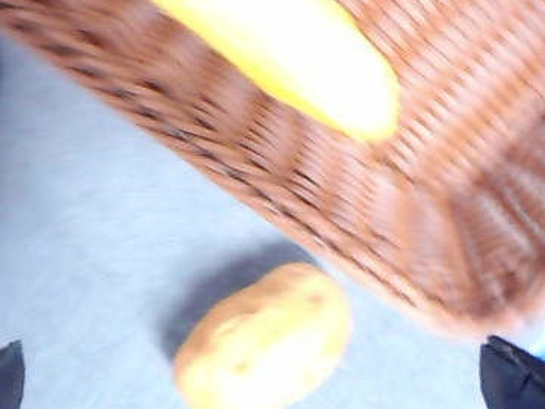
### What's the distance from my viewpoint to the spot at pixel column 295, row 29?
218 millimetres

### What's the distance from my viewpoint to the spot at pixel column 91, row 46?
264 millimetres

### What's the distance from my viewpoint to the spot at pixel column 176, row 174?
370 millimetres

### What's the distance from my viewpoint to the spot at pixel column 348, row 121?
243 millimetres

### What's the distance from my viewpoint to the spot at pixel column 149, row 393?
359 millimetres

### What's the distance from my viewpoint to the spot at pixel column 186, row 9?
217 millimetres

